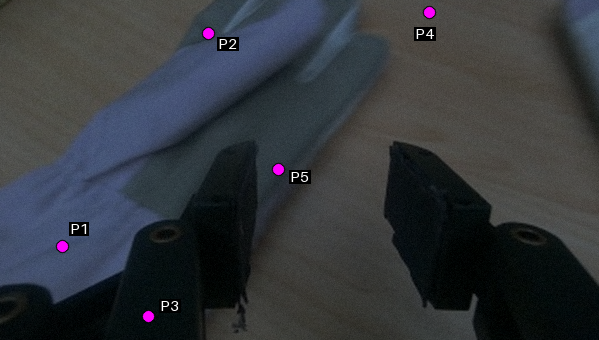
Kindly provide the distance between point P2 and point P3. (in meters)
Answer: 0.195 meters
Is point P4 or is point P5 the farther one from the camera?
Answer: point P4
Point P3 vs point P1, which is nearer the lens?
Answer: point P3
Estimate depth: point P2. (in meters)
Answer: 0.216 meters
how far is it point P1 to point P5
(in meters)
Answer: 0.094 meters
